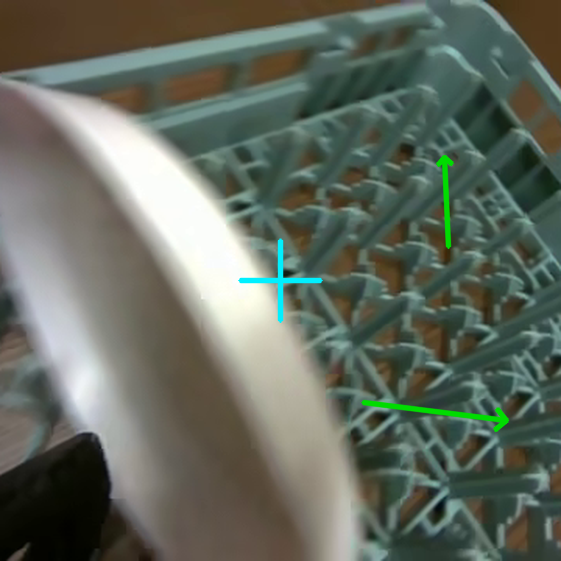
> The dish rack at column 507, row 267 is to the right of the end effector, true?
yes
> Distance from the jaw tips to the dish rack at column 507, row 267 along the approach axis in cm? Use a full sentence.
Measured along the approach axis, the fingertips are short of the dish rack at column 507, row 267 by 29.2 centimeters.
